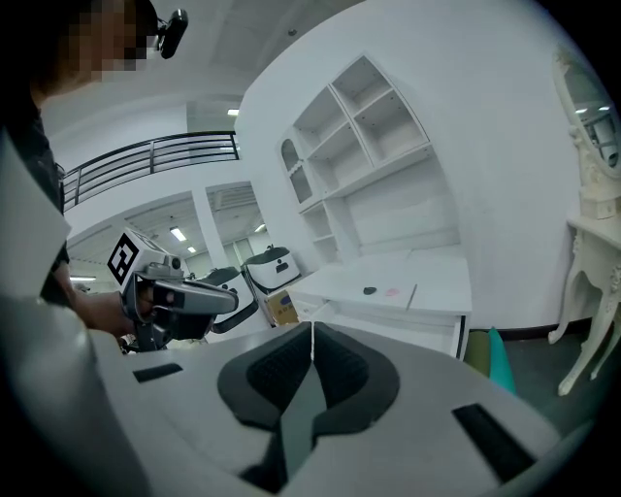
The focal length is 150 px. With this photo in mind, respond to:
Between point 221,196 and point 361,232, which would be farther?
point 221,196

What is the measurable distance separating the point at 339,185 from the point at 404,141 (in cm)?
56.1

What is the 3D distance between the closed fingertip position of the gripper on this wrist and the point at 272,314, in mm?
1322

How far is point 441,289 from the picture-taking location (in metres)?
0.380

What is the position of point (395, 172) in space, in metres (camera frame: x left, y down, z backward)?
(-0.511, -0.479, -0.768)

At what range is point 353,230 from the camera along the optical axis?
3.684 ft

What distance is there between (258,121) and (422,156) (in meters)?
2.132

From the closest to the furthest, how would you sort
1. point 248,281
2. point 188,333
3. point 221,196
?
point 188,333
point 248,281
point 221,196

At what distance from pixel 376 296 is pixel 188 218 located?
393.4cm

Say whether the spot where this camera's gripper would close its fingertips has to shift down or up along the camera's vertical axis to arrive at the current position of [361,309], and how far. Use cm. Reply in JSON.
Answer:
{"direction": "down", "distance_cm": 22.8}

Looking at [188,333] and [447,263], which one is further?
[447,263]

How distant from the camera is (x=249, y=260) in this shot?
160.6cm

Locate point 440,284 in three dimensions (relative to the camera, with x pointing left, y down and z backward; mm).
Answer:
(-446, 122, -408)

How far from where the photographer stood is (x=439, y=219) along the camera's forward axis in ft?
2.204

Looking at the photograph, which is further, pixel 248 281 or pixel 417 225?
pixel 248 281

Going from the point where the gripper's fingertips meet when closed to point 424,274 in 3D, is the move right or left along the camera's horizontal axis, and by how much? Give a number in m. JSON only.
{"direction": "right", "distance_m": 0.477}

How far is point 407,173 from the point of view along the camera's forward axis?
720 millimetres

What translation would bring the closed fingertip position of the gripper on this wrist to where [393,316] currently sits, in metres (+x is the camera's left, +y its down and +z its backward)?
(-0.340, 0.222, -0.418)

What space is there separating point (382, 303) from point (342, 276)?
41.7cm

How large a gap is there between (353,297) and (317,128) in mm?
1291

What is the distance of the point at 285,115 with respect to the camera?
1.206 m

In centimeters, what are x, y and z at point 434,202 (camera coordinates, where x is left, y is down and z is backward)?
(-68.8, -26.9, -66.4)

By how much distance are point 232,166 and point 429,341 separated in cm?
307.3

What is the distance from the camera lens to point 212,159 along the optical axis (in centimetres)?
212.8

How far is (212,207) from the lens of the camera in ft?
9.172

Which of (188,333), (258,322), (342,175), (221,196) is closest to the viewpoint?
(188,333)

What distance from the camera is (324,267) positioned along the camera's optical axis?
1.223 meters
